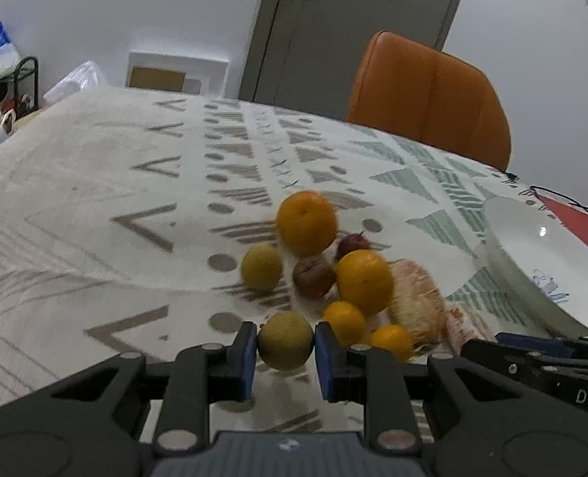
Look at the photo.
Order point (20, 26) and point (587, 226) by distance to the camera: which is closest?
a) point (20, 26)
b) point (587, 226)

b

How far is point (539, 470) from point (20, 26)?
a) 2.049 m
b) 1.368 m
c) 0.913 m
d) 3.069 m

a

I want the depth gap: how far behind point (359, 171) is point (97, 32)?
a) 0.460 m
b) 0.932 m

b

